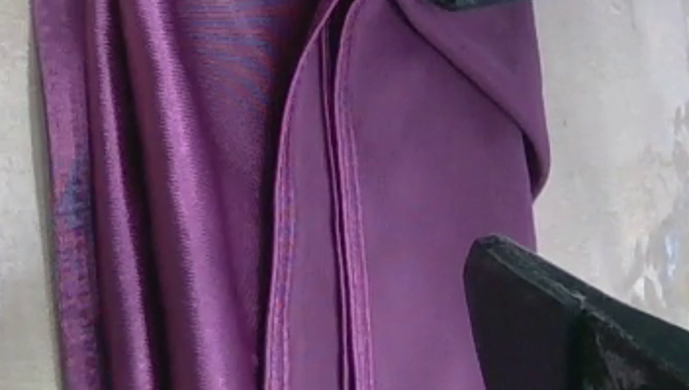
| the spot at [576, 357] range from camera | 10.8 centimetres |
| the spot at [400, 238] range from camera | 22.7 centimetres |
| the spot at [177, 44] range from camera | 17.1 centimetres |
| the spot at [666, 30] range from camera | 39.6 centimetres |
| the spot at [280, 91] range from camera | 19.9 centimetres |
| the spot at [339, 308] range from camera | 21.0 centimetres |
